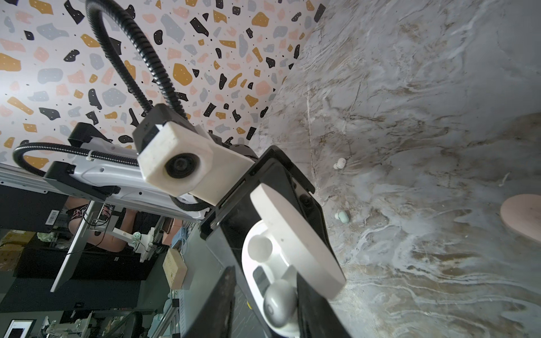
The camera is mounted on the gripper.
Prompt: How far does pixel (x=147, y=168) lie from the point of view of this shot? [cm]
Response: Roughly 10.4 centimetres

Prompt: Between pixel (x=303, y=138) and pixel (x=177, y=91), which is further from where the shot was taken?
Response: Pixel (x=177, y=91)

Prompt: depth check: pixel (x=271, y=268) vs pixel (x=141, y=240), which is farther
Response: Pixel (x=141, y=240)

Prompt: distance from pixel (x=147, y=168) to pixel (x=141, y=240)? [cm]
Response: Roughly 142.4 centimetres

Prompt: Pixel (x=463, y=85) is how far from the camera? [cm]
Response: Roughly 29.1 centimetres

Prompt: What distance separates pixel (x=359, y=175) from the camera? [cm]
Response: Roughly 36.5 centimetres

